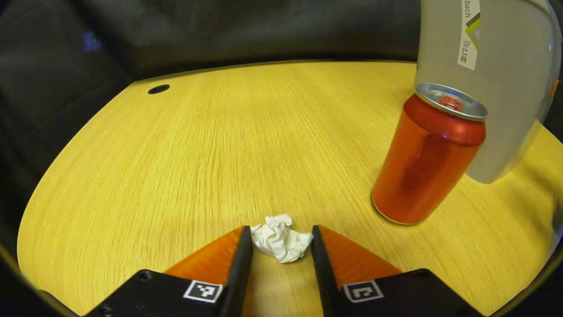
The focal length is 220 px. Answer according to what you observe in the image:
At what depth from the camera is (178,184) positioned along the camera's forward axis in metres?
0.181

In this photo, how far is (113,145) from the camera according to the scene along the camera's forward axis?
0.740 feet

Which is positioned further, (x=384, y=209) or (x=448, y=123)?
(x=384, y=209)

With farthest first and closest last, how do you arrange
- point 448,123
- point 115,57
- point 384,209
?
point 115,57
point 384,209
point 448,123

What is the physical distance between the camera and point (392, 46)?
0.483 meters

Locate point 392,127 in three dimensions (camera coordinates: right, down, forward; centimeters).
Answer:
(14.8, -4.5, 25.8)

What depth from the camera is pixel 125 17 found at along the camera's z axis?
11.07 inches

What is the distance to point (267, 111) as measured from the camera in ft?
0.950

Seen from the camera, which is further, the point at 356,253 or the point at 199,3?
the point at 199,3

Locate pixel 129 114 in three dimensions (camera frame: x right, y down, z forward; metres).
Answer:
(-0.261, -0.081, 0.297)

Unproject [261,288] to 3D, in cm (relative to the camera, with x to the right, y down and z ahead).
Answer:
(-1.2, 9.3, 11.3)

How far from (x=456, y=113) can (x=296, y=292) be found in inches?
5.80

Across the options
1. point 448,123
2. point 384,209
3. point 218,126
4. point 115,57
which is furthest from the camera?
point 115,57

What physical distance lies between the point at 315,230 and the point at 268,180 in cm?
6.9

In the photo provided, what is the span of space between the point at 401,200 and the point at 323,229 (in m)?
0.059

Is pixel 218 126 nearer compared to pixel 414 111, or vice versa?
pixel 414 111

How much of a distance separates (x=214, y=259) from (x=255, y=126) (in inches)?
7.50

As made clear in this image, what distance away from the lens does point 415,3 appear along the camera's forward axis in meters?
0.346

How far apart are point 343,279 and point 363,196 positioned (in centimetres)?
10.2

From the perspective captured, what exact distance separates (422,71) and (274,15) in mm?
349

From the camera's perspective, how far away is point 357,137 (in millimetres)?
239

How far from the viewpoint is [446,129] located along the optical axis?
8.8 centimetres

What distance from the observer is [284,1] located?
0.360m
